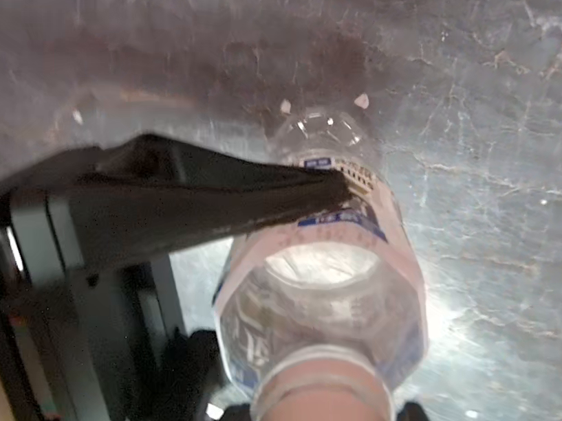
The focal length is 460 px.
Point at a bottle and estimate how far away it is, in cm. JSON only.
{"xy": [327, 374], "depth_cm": 9.1}
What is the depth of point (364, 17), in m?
0.277
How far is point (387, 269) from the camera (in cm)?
12.6
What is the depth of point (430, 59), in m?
0.277
